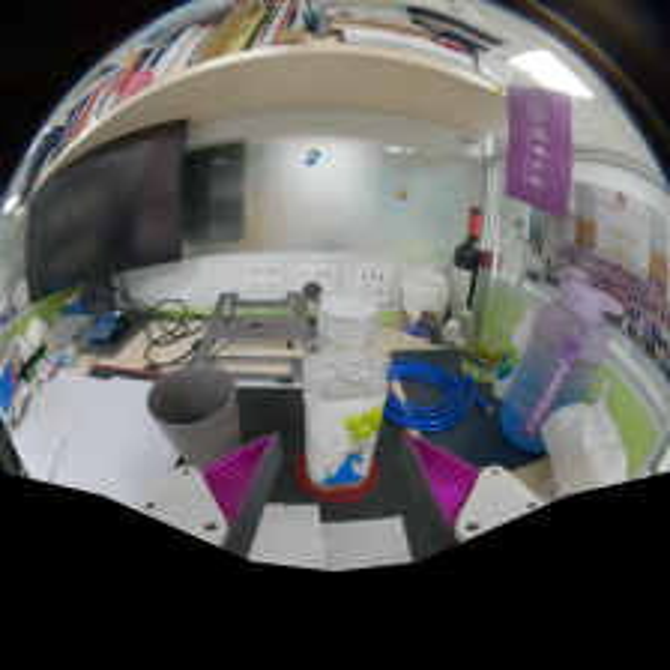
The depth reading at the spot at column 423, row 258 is 555 millimeters.
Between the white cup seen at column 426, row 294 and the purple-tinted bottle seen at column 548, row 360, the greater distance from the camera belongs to the white cup.
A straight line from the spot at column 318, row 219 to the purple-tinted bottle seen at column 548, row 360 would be 483 millimeters long.
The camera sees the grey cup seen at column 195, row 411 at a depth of 240 millimeters.
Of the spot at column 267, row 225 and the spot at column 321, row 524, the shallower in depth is the spot at column 321, row 524.
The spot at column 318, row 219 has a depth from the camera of 511 millimeters.
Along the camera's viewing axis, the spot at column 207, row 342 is 409 millimeters out.
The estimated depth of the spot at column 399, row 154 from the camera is 442 millimeters.
